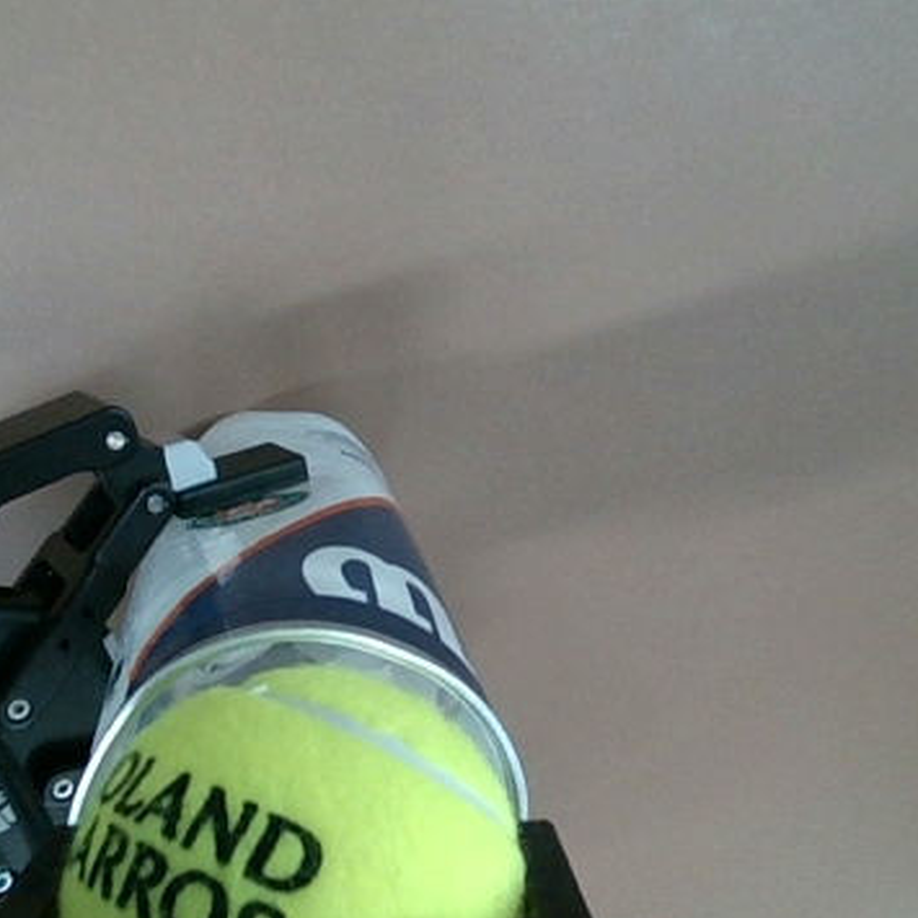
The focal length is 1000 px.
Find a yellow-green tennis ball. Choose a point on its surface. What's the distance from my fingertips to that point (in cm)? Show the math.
Where the fingertips would meet: at (302, 862), depth ≈ 16.4 cm
Yellow-green tennis ball: at (290, 908), depth ≈ 11.4 cm
Forward = object depth − fingertip depth = 11.4 − 16.4 = -5.0 cm
Right of the fingertips ≈ 0.2 cm
Down from the fingertips ≈ -1.3 cm
Total distance = √(forward² + right² + down²) = √((-5.0)² + 0.2² + (-1.3)²) = 5.2 cm
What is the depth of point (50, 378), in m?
0.358
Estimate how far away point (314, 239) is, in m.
0.338
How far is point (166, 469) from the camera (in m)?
0.241
